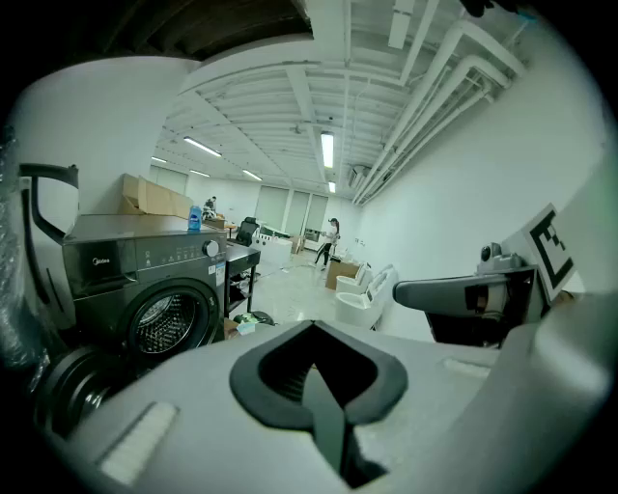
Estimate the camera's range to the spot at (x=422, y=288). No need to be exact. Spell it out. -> ten centimetres
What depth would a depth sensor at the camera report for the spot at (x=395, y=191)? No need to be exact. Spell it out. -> two hundred twenty-three centimetres
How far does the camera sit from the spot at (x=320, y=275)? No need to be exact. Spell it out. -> three hundred forty-four centimetres
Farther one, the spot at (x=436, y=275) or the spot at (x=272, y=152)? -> the spot at (x=272, y=152)
